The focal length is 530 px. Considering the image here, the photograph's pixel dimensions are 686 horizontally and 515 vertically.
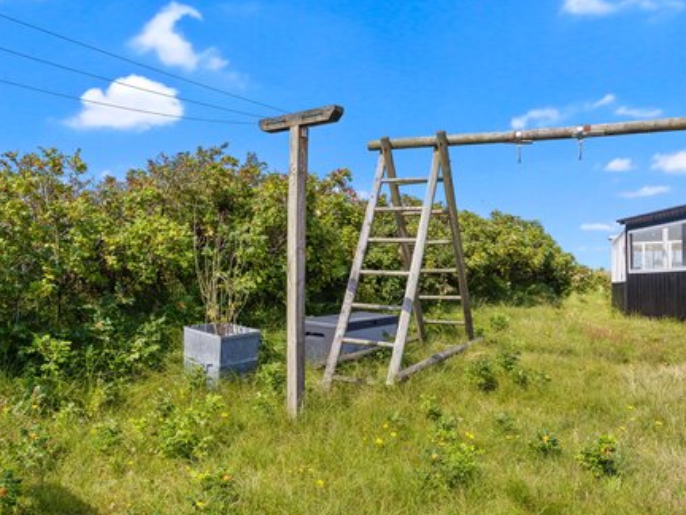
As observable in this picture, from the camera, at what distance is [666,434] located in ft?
12.4

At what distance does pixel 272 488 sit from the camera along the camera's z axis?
2830 mm

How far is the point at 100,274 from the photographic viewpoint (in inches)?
221

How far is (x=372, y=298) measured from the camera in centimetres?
879

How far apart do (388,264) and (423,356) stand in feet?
10.9

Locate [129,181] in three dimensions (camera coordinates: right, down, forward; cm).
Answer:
(-311, -109, 784)

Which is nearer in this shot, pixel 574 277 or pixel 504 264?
pixel 504 264

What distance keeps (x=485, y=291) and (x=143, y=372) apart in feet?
31.9

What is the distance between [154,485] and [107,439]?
2.02 ft

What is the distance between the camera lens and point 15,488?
8.67 feet

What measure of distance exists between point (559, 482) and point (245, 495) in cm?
172

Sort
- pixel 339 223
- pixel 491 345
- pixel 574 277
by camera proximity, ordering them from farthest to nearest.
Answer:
1. pixel 574 277
2. pixel 339 223
3. pixel 491 345

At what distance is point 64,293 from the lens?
534 cm

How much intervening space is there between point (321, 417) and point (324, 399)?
396 millimetres

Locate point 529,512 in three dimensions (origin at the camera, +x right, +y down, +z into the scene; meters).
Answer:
(0.94, 1.29, 2.64)

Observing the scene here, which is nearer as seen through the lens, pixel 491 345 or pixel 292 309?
pixel 292 309

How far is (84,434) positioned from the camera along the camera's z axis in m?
3.63

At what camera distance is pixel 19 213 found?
4.85 meters

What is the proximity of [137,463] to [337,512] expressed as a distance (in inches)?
54.7

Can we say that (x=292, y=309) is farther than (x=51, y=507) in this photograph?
Yes

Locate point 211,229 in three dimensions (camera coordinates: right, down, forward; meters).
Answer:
(-1.63, -0.33, 6.64)

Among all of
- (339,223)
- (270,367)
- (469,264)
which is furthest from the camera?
(469,264)

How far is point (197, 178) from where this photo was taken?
7028 mm
